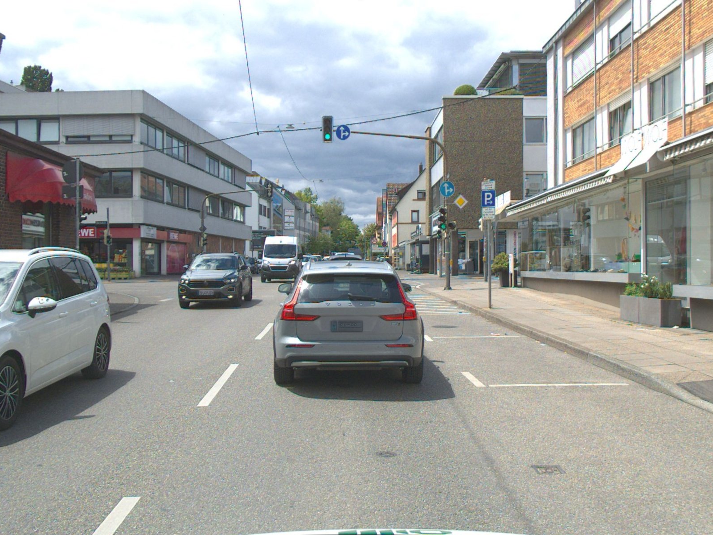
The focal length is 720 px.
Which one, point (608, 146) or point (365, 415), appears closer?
point (365, 415)

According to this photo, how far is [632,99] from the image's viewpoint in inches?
880

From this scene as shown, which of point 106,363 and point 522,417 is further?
point 106,363

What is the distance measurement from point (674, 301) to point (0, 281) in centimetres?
1145

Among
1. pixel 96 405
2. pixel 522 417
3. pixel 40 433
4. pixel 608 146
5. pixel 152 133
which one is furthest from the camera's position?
pixel 152 133

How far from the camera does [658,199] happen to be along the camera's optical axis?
15183 millimetres

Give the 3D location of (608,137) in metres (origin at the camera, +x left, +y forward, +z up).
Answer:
(-8.52, 24.29, 4.20)

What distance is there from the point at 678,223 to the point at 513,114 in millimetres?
31469

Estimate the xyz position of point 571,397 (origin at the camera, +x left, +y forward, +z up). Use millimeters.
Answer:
(-2406, 8069, -1392)

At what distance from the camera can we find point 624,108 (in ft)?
77.3

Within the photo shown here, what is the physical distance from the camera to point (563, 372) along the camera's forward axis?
383 inches

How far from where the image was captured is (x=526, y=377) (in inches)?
370

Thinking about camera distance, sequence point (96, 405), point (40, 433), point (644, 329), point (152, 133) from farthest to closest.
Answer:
point (152, 133), point (644, 329), point (96, 405), point (40, 433)

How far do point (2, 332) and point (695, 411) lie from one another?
6.81m

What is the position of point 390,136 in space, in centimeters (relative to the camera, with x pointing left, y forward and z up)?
(-134, 2865, 497)

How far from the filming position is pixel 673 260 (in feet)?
51.1

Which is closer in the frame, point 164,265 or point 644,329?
point 644,329

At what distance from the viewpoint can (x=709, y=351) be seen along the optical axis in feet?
34.0

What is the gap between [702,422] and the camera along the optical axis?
6.84 meters

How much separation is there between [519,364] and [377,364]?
3.24 meters

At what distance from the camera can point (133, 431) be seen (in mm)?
6553

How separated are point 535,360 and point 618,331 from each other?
9.80 ft

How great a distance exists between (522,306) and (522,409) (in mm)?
12094
